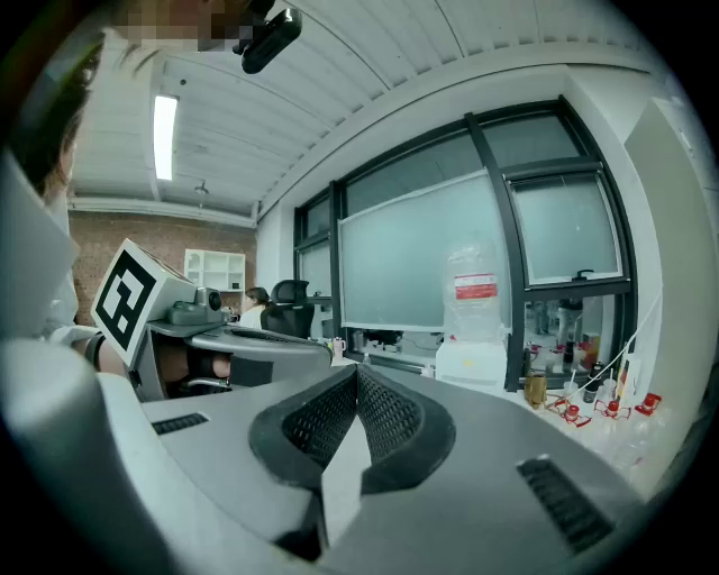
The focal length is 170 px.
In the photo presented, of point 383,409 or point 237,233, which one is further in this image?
point 237,233

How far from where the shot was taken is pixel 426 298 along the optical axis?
4.372 feet

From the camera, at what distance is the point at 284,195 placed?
2.286 meters

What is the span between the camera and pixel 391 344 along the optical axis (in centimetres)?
161.0

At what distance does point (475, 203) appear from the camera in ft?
3.483

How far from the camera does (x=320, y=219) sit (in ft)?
7.666

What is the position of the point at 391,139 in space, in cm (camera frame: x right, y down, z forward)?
(32.1, -141.7, 136.7)

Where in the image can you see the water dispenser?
(472, 363)

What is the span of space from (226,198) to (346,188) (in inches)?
85.15

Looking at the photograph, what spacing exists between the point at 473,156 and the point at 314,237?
200.0 cm

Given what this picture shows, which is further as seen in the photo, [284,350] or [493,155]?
[493,155]

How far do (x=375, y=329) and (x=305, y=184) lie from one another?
204.3cm

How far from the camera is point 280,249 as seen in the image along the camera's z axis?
2374 millimetres

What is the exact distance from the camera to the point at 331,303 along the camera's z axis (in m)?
1.960

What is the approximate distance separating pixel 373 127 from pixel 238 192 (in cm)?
236.0

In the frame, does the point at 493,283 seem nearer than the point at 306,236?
Yes

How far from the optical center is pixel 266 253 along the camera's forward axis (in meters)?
2.655

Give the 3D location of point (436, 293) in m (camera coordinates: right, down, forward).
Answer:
(0.617, 0.088, 1.278)
